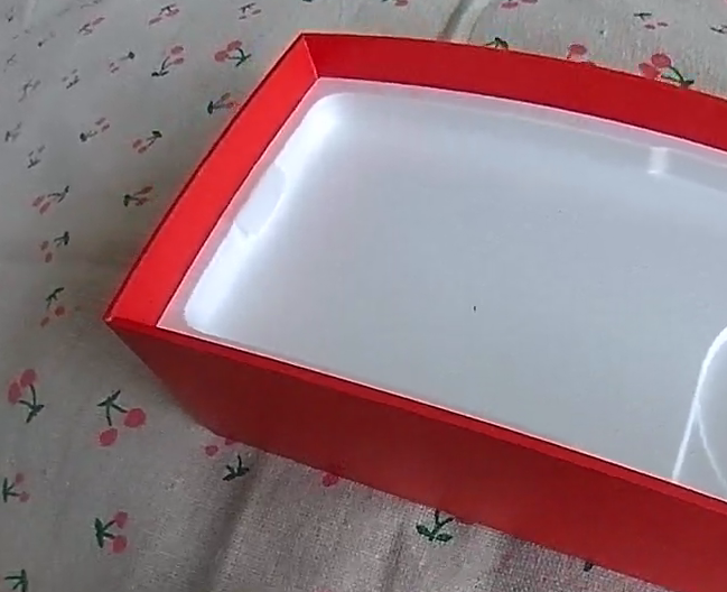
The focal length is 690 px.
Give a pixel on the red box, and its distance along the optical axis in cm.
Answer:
(615, 510), 10.1 cm

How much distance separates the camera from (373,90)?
0.171 meters

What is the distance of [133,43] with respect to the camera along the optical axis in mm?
284

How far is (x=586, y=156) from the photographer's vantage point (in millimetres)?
151

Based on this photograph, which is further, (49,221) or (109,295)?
(49,221)

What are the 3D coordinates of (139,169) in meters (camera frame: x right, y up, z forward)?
(-0.078, 0.048, 0.236)

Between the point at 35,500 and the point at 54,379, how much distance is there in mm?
36

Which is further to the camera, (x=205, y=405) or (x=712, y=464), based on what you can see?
(x=205, y=405)

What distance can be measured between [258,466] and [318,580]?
0.033 meters

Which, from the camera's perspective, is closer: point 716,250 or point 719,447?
point 719,447

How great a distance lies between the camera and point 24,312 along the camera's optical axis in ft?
0.682

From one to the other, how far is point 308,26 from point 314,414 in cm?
18.4

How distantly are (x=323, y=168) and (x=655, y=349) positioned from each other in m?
0.087

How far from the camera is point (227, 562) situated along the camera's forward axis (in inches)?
5.90

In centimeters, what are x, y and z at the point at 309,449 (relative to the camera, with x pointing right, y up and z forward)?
(-1.2, -3.3, 14.6)

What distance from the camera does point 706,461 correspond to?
111 millimetres

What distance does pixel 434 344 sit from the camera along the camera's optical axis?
0.441ft

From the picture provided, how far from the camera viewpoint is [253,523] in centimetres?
15.5
